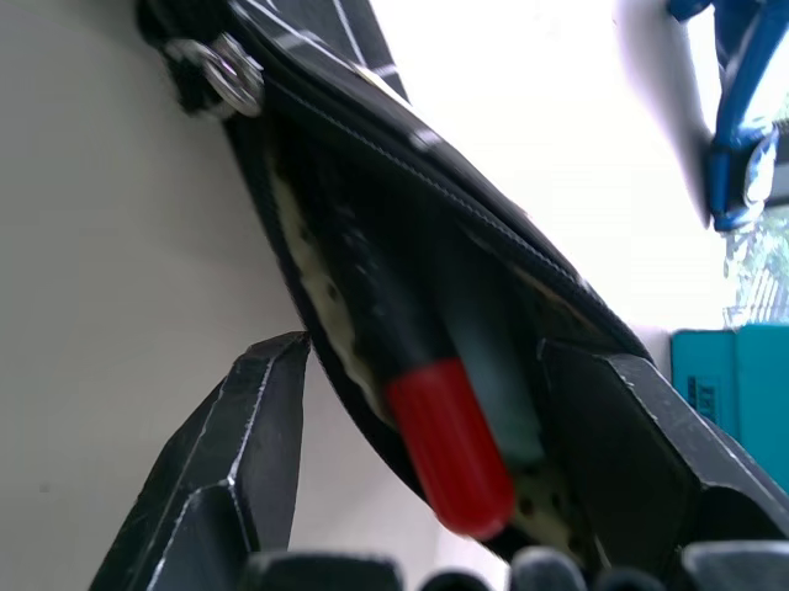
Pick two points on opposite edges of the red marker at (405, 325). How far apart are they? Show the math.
Actual size ≈ 1.7 cm
Edge pixels: (355, 349), (433, 312)
Apparent size = √((433 - 355)² + (349 - 312)²) = 86 px
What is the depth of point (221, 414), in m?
0.068
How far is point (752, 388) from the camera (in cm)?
28.4
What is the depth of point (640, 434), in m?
0.067
